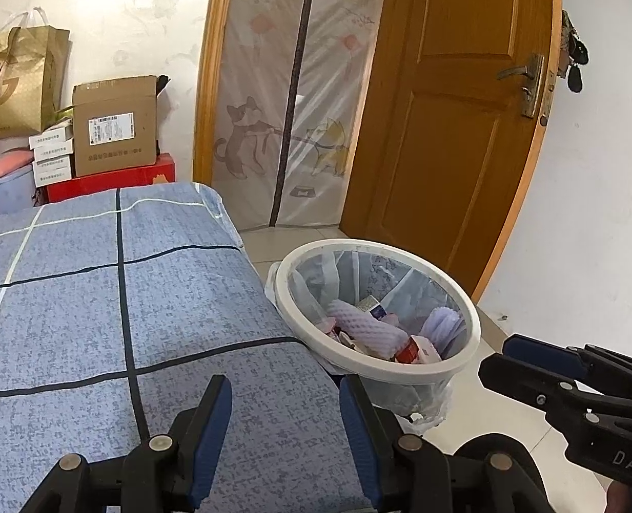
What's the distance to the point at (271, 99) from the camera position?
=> That's 127.5 cm.
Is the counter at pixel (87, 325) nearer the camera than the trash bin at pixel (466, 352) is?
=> yes
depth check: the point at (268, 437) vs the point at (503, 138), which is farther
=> That's the point at (503, 138).
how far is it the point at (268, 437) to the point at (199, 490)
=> Straight line: 12.7 cm.
